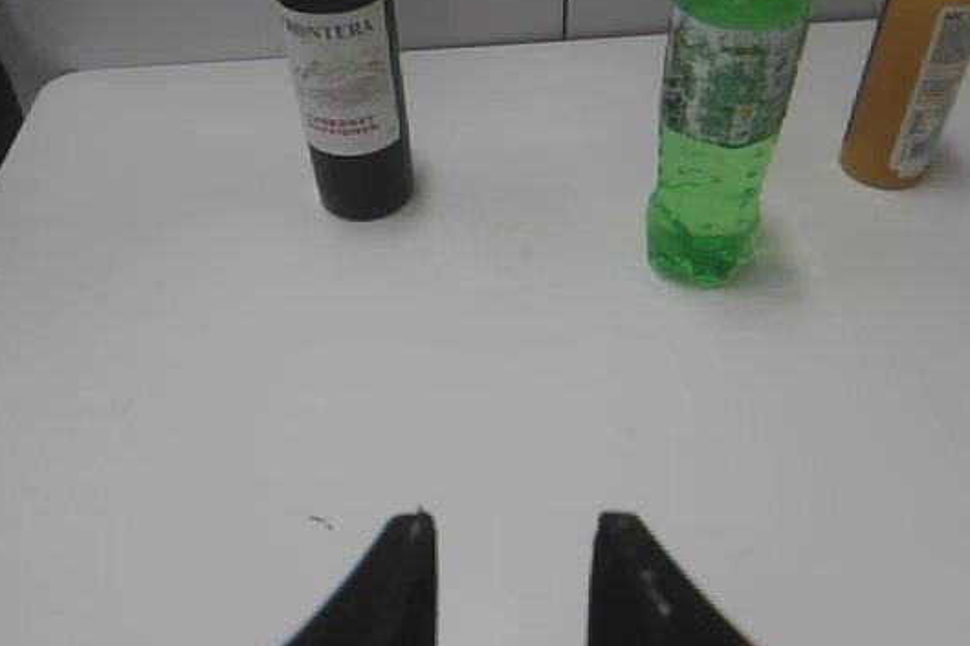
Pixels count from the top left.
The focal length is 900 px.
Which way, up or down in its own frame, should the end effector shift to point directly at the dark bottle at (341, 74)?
Up.
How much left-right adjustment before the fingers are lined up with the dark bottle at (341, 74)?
Left: 8.7 centimetres.
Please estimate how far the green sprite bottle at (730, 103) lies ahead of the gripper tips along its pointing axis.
32.8 centimetres.
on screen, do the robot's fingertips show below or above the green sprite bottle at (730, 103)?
Below.
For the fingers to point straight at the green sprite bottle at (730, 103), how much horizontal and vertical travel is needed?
Right: 10.4 centimetres, up: 3.0 centimetres.
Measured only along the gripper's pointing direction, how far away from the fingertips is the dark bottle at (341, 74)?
40.2 centimetres.
